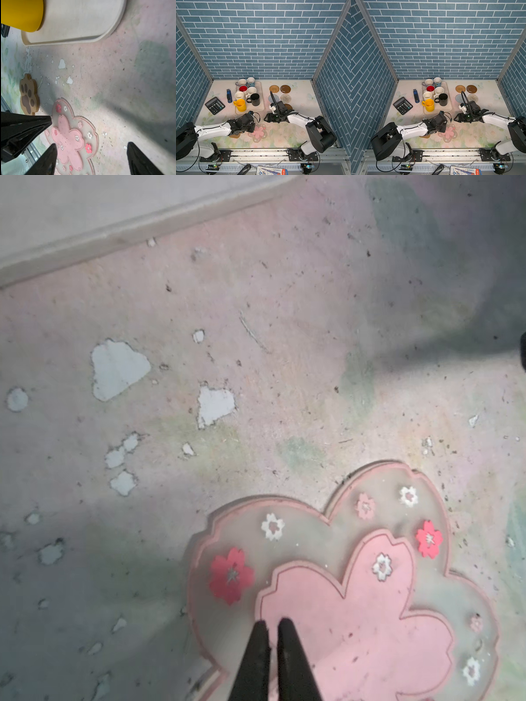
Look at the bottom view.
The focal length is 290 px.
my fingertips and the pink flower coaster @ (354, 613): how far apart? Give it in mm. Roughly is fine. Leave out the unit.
51
